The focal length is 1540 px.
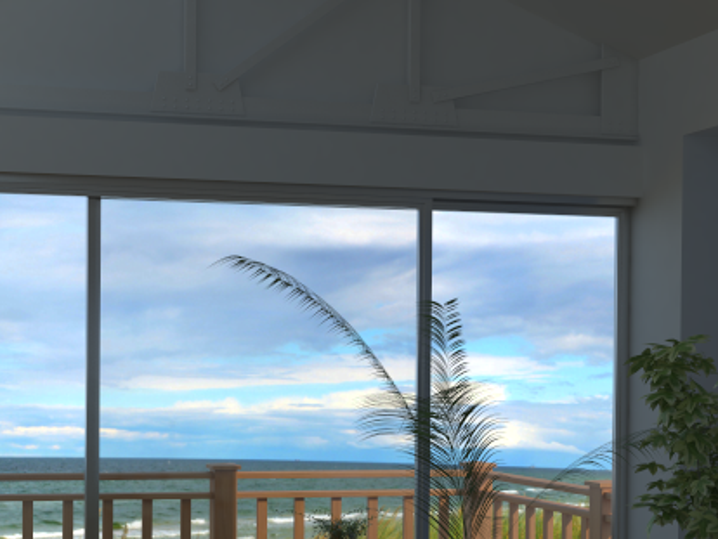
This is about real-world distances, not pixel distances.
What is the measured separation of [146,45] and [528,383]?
1.99 meters

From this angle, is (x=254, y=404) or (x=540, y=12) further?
(x=540, y=12)

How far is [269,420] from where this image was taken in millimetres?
5774

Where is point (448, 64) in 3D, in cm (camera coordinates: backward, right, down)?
(-613, 34, -79)

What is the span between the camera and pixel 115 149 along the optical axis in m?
5.59

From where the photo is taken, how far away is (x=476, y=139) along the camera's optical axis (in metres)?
6.03

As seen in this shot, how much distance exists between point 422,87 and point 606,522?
1.90 metres

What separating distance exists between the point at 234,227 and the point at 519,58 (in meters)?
1.36

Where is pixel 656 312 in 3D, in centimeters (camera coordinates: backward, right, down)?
(-610, 116, 17)

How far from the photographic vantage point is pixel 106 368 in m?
5.59

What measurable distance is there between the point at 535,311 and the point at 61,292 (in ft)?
6.23

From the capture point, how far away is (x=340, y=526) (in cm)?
584

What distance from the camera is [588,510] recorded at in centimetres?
623

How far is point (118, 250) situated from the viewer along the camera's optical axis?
564 centimetres

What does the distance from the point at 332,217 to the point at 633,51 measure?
1397 millimetres

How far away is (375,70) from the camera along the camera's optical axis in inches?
237

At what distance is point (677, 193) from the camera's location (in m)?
5.99

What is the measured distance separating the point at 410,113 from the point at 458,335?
99 centimetres

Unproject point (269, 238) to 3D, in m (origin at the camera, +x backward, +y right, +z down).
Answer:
(-5.82, -0.34, -0.12)
